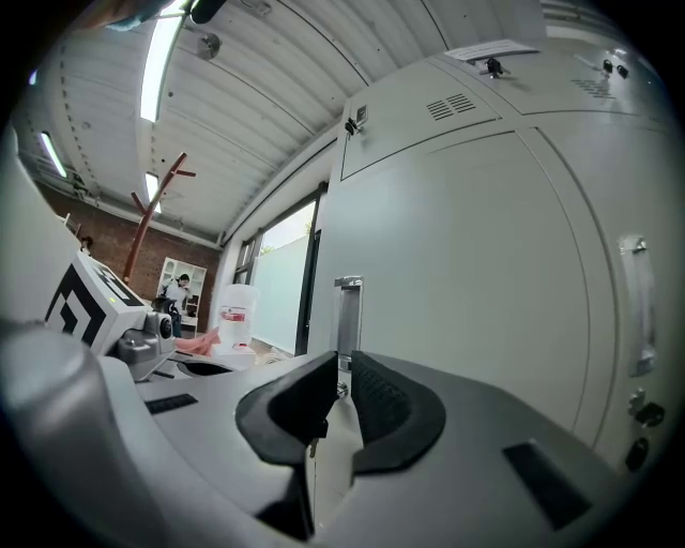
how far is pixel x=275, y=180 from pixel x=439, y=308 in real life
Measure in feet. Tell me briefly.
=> Around 7.3 ft.
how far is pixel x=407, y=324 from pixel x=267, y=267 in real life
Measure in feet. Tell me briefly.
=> Around 7.9 ft.
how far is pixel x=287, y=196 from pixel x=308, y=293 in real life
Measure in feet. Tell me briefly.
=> Around 4.5 ft.
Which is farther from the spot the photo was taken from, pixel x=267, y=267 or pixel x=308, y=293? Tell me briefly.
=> Pixel x=267, y=267, by depth.
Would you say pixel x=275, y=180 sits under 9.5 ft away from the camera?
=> yes
